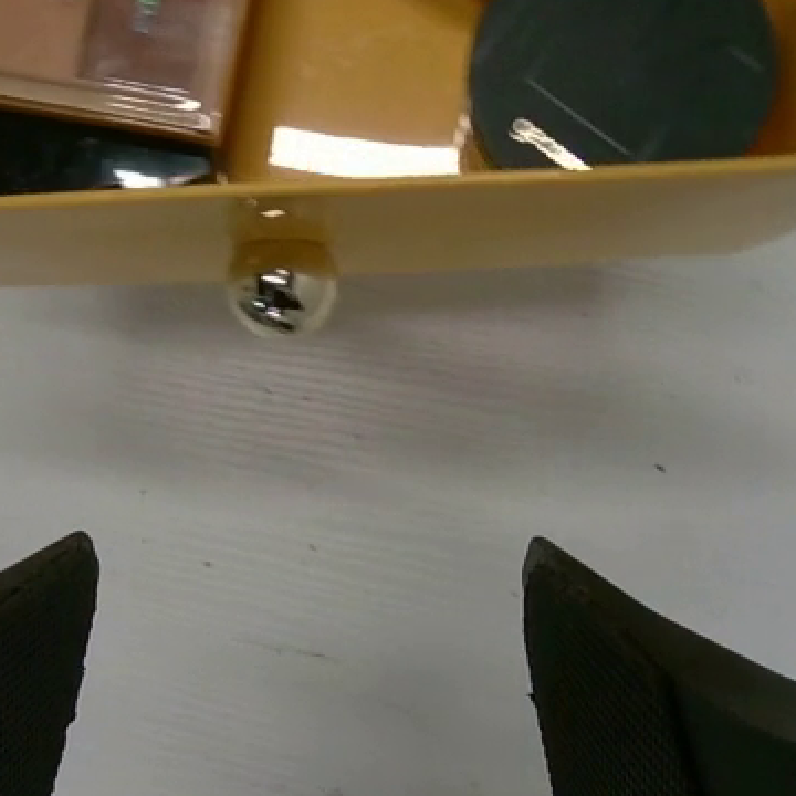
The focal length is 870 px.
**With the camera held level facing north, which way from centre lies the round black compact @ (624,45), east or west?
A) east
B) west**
A

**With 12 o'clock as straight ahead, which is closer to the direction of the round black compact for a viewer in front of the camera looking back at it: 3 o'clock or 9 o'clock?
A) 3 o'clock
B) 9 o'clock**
B

